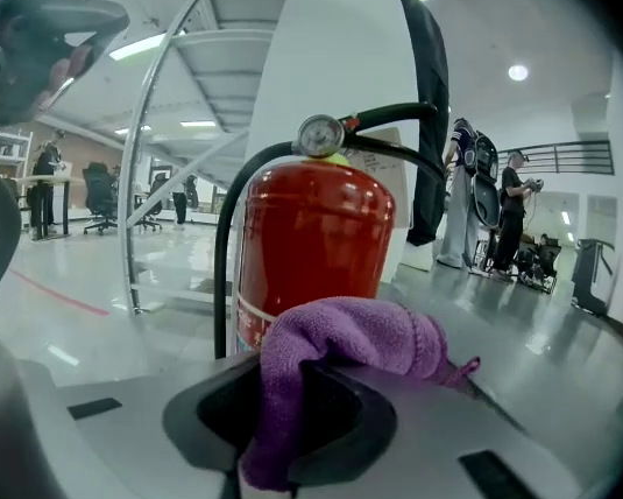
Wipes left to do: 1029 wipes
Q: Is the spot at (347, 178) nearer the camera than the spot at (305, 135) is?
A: Yes.
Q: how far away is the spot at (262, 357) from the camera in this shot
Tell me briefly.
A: Approximately 8.1 centimeters.
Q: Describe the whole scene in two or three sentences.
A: A fire extinguisher with a gauge and a black hose stands close to the camera, with a purple cloth draped in front of it. Behind it is a bright indoor space with a shiny floor, a metal frame and office chairs. Several people are standing in the background.
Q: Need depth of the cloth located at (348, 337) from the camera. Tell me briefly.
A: Estimated at 8.2 centimeters.
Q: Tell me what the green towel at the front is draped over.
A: The towel is purple, not green.
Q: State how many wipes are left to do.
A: There are 1029 wipes left to do.
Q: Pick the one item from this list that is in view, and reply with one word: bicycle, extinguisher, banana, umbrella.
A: Extinguisher
